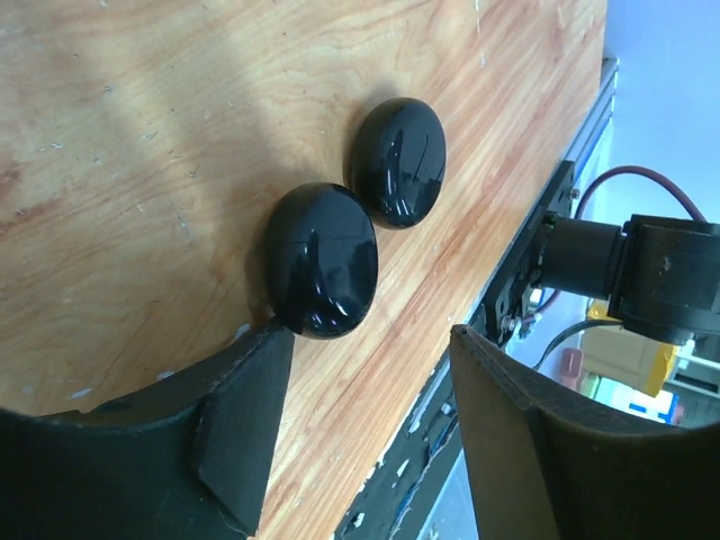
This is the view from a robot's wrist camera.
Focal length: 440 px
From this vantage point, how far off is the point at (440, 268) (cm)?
24.7
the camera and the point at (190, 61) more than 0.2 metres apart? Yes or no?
No.
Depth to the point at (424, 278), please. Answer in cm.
23.4
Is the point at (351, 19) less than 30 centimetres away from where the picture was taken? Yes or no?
Yes.
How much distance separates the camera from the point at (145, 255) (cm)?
10.6
